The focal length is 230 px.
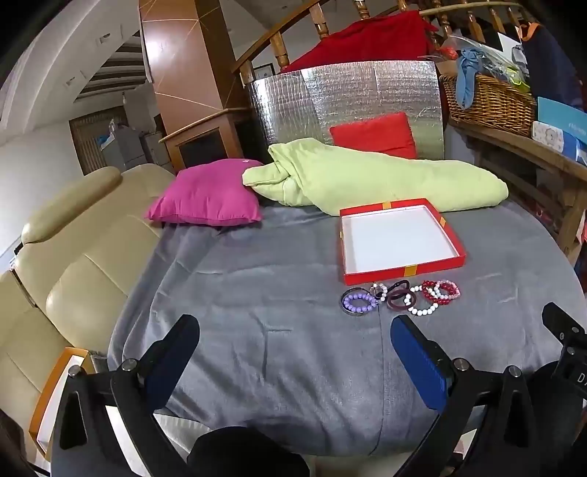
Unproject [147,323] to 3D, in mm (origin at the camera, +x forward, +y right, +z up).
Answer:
(470, -375, -184)

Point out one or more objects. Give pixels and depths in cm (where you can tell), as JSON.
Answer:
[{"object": "pink cushion", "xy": [206, 196], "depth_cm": 68.0}, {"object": "shallow red box", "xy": [400, 271], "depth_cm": 40.3}, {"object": "dark hair tie", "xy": [398, 294]}, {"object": "green quilt", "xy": [367, 179], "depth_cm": 59.2}, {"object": "red cushion", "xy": [374, 133], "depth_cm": 94.7}, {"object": "grey blanket", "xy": [257, 294], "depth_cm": 47.9}]

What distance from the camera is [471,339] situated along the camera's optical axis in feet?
0.846

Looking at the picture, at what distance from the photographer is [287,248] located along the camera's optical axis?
23.44 inches

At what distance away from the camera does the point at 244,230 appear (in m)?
0.751

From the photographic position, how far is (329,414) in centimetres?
25.5

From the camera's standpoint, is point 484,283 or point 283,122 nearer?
point 484,283

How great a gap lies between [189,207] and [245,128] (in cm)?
64.4

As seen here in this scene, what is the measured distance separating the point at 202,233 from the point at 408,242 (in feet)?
2.029

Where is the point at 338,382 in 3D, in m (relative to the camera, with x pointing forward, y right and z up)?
(0.287, 0.066, -0.192)

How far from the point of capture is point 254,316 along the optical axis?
426mm

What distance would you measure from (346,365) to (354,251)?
0.903 ft

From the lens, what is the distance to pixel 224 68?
2.746 feet

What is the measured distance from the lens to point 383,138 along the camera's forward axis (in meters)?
0.938

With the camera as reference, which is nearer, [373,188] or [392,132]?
[373,188]

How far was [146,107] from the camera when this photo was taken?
3.383 metres

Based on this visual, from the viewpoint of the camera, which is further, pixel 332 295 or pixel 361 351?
pixel 332 295

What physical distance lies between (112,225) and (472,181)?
1190mm
